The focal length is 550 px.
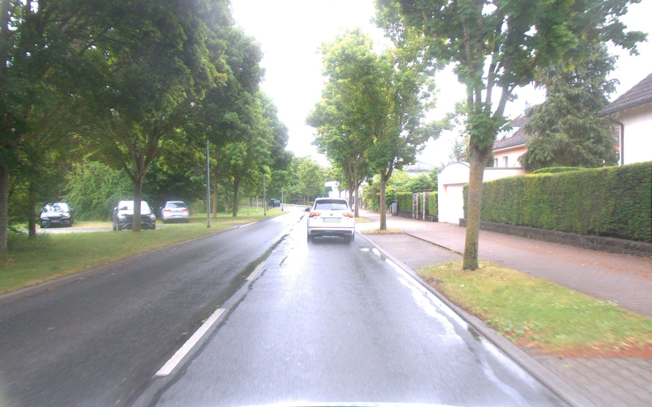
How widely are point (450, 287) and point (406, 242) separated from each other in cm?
1052

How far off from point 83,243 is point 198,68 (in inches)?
346

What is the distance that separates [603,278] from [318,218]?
11.6 m

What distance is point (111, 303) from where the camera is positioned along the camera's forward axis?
26.8 ft

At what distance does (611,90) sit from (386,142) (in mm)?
12802

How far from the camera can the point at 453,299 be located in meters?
8.47

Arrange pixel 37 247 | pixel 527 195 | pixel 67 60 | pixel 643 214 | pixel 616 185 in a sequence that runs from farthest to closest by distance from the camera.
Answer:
pixel 527 195, pixel 37 247, pixel 616 185, pixel 643 214, pixel 67 60

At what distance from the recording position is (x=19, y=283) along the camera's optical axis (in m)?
9.05

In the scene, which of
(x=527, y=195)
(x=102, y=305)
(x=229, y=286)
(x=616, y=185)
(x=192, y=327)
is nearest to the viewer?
(x=192, y=327)

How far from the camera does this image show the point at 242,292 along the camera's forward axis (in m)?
9.23

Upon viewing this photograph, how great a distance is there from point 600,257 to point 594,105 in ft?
62.1

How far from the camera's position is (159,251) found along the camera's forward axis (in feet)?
50.9

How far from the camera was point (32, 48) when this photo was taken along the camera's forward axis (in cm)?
1175

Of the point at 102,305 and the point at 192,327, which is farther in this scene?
the point at 102,305

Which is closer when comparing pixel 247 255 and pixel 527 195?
pixel 247 255

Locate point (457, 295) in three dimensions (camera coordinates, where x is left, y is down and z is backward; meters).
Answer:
(-2.00, 1.43, -8.68)

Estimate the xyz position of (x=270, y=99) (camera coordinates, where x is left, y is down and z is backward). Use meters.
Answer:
(5.50, -8.72, -49.73)

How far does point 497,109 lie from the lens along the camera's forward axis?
35.4 feet

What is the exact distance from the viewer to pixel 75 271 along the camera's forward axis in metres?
10.8

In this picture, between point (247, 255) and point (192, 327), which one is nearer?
point (192, 327)

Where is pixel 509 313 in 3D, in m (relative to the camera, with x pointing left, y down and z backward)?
(-2.29, 1.40, -7.07)

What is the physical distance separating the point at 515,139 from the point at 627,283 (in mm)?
32690

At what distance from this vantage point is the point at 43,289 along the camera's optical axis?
29.5 feet
